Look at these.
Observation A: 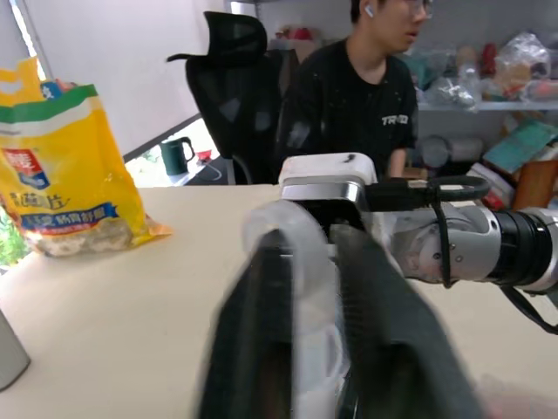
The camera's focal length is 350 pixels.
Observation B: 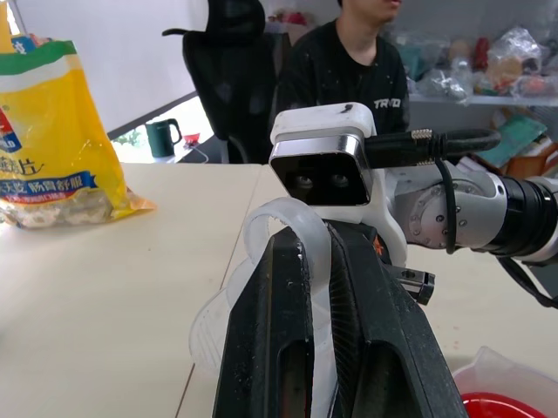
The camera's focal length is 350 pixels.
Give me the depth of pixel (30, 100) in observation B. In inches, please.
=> 15.6 inches
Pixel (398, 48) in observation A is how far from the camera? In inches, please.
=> 34.1 inches
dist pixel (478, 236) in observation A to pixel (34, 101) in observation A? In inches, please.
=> 19.4 inches
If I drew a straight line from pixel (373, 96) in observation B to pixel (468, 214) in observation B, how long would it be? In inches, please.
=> 31.2 inches
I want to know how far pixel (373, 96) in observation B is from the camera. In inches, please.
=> 36.8 inches
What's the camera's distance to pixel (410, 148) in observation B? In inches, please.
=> 5.2 inches
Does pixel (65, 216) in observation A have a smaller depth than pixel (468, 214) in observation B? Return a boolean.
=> false
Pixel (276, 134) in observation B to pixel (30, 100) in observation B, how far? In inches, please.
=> 15.4 inches
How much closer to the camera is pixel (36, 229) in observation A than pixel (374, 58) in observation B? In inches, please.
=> 17.4 inches
